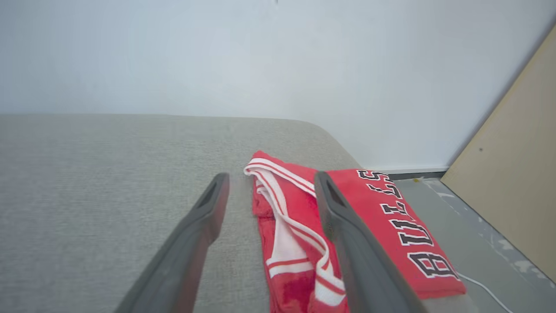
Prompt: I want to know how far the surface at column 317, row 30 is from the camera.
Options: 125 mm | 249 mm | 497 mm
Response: 497 mm

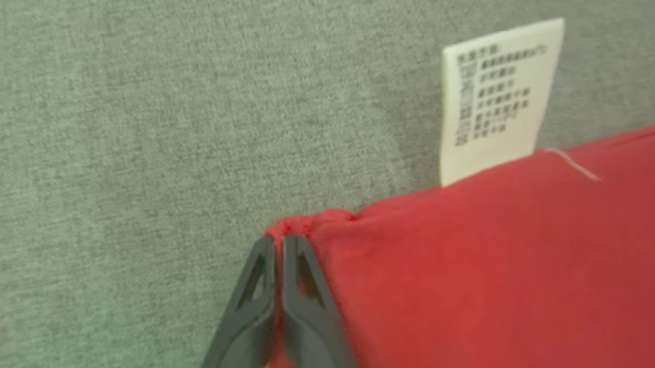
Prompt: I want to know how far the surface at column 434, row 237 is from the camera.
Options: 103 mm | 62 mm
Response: 103 mm

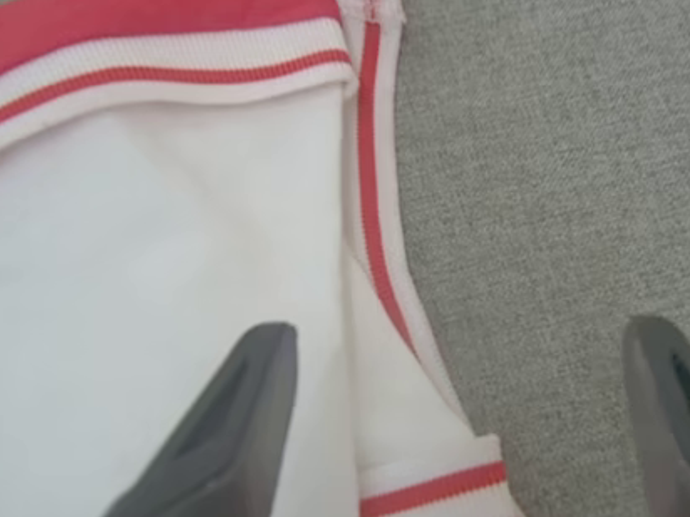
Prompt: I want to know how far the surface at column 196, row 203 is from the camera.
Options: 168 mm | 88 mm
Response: 168 mm

